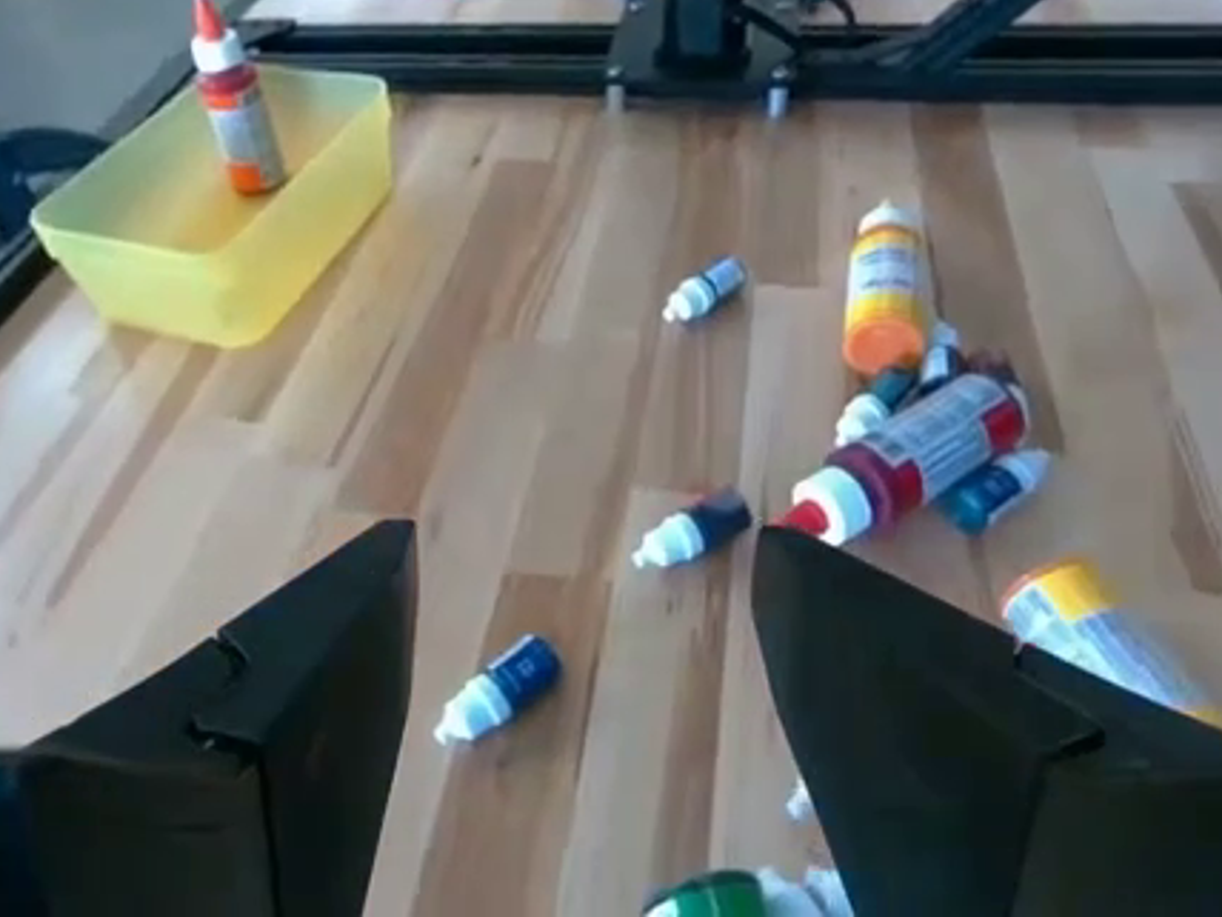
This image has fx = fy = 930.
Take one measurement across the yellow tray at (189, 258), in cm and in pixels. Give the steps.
True span: about 20.5 cm
Edges: (101, 309), (383, 86)
Span in pixels = sqrt((383 - 101)^2 + (309 - 86)^2) = 360 px
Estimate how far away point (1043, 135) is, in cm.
56.5
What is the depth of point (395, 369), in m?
0.466
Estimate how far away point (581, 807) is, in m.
0.303
